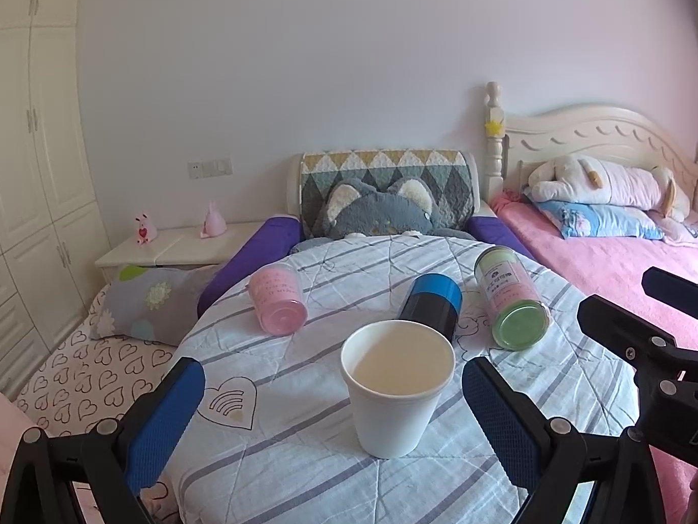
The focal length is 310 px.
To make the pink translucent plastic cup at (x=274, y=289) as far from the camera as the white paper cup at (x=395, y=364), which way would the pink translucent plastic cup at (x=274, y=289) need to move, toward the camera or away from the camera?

toward the camera

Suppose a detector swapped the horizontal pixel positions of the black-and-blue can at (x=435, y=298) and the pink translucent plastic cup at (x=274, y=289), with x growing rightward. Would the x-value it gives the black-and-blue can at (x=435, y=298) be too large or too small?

too small

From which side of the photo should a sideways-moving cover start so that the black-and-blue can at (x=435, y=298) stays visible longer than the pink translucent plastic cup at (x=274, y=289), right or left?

left

